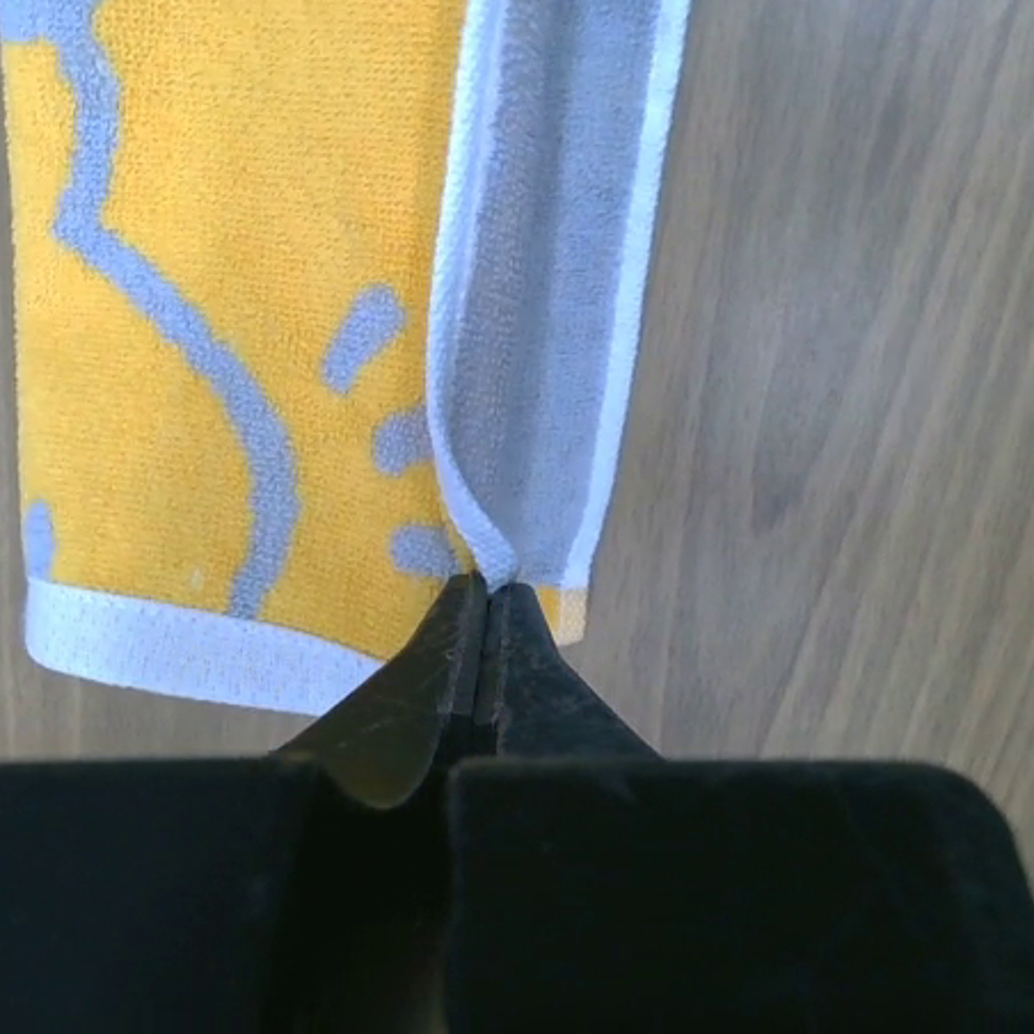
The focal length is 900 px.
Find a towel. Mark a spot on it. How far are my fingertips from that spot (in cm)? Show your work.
Where the fingertips would meet: at (492, 595), depth ≈ 14.9 cm
Towel: at (335, 181), depth ≈ 16.0 cm
Forward = object depth − fingertip depth = 16.0 − 14.9 = 1.1 cm
Right of the fingertips ≈ -2.9 cm
Down from the fingertips ≈ -7.3 cm
Total distance = √(forward² + right² + down²) = √(1.1² + (-2.9)² + (-7.3)²) = 7.9 cm
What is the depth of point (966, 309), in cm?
17.6
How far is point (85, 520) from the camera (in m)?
0.178
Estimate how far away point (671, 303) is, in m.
0.178
